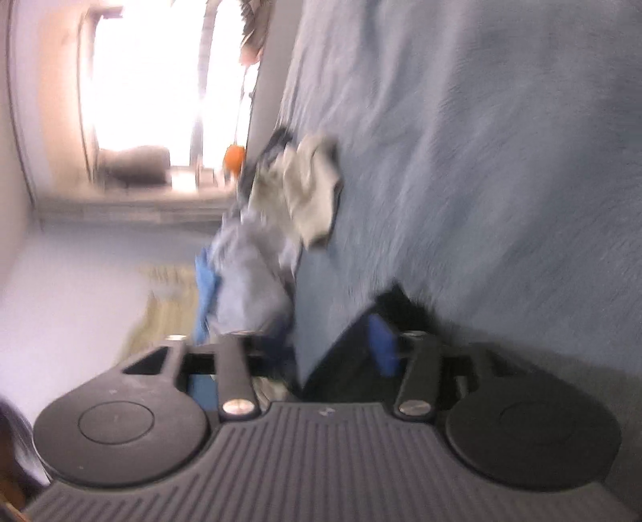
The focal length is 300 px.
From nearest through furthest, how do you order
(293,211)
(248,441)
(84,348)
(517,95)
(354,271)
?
(248,441)
(517,95)
(354,271)
(293,211)
(84,348)

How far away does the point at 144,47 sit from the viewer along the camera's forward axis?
1621mm

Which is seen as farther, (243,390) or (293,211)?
(293,211)

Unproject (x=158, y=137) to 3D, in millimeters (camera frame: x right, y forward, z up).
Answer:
(-1612, 2344, 1170)

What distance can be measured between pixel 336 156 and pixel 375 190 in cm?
10.7

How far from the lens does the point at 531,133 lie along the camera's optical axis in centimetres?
7.0

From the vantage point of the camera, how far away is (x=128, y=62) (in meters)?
1.66

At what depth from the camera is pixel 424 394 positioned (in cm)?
6.2

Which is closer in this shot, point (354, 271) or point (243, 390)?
point (243, 390)

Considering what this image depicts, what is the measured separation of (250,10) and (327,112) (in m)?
1.84

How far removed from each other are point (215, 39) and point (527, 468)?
8.707 feet

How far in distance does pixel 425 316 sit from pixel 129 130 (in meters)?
3.09

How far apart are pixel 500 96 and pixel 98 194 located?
9.251 ft

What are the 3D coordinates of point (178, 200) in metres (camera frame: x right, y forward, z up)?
(-1.206, 2.180, 0.481)

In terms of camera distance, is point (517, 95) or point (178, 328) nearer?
point (517, 95)

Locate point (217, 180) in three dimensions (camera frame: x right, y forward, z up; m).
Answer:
(-0.983, 2.476, 0.716)

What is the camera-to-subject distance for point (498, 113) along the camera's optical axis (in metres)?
0.08

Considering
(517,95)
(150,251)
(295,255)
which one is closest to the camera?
(517,95)

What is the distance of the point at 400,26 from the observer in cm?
14.6

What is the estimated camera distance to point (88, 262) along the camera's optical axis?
6.056 feet

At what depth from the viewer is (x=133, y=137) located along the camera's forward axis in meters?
2.26

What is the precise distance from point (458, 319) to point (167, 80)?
2798 millimetres

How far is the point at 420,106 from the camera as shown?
0.438 feet
